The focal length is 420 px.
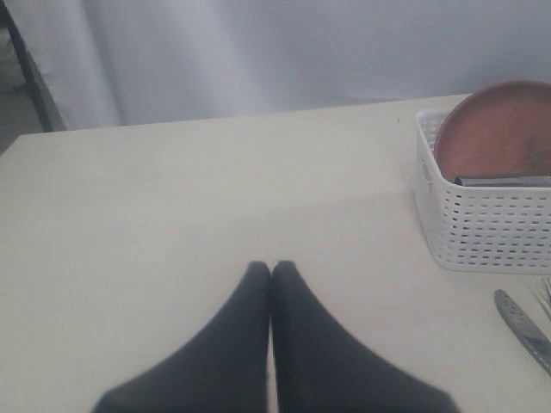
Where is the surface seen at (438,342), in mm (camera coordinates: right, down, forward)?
(120, 114, 312)

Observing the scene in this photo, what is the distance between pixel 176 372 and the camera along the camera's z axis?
0.204 feet

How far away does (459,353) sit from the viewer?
305 millimetres

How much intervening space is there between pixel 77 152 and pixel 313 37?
0.426 meters

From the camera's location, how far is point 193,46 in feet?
2.276

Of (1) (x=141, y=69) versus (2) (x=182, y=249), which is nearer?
(2) (x=182, y=249)

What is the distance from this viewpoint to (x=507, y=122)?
35.9 cm

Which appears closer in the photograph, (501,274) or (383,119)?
(501,274)

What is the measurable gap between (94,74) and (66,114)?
9.4 centimetres

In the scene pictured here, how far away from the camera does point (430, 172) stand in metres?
0.370

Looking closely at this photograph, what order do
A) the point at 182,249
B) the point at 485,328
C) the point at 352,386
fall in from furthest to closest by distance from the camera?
the point at 182,249
the point at 485,328
the point at 352,386

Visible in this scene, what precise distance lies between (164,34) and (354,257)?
19.20 inches

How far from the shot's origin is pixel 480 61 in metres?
0.788

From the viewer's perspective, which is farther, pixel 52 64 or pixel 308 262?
pixel 52 64

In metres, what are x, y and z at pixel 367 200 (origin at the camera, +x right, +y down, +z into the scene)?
(0.102, 0.014, 0.465)

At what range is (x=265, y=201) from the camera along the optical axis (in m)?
0.473

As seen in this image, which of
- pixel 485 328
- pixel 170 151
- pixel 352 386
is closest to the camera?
pixel 352 386

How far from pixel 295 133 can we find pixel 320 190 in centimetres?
15.4

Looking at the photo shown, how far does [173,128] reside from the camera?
652mm

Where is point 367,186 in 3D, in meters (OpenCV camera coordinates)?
(0.107, -0.001, 0.488)

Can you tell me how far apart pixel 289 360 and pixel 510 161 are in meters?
0.361

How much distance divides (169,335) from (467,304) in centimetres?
23.6

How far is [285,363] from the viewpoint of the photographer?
0.219ft
